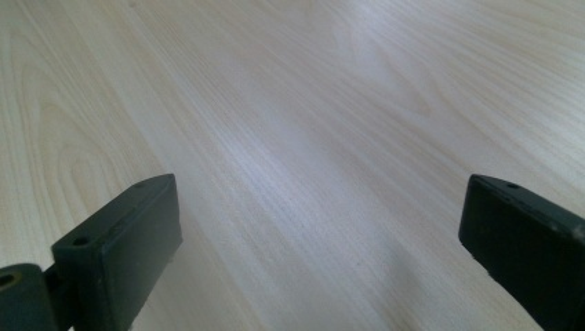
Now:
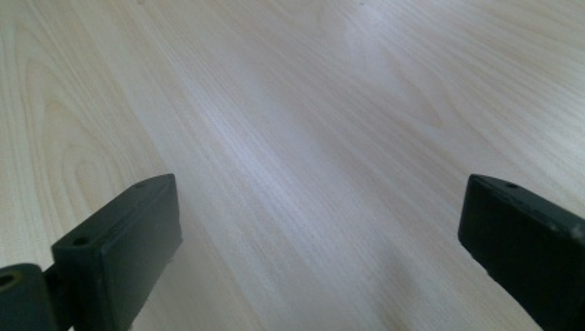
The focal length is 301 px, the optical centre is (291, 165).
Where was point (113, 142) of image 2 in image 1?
[107, 141]
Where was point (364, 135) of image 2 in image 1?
[354, 126]
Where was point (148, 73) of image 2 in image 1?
[140, 74]
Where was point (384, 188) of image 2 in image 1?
[373, 176]
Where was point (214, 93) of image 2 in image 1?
[205, 90]
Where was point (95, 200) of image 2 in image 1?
[91, 198]
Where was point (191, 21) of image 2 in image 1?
[181, 21]
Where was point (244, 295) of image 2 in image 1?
[237, 285]
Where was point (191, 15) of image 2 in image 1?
[181, 16]
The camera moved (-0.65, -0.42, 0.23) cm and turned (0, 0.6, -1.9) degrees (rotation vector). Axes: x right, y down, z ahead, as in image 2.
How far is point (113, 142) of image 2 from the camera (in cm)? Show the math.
Same point in image 1: (107, 141)
Lens distortion: small
Without the rotation = (107, 141) rotated by (0, -0.6, 1.9) degrees = (104, 135)
Disparity in x = 104 - 113 = -9 px, too small to triangulate
Estimated depth: about 15.6 cm
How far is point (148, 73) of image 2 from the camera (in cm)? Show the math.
Same point in image 1: (140, 74)
Lens distortion: small
Without the rotation = (140, 74) rotated by (0, -0.6, 1.9) degrees = (139, 68)
Disparity in x = 139 - 148 = -9 px, too small to triangulate
Estimated depth: about 18.1 cm
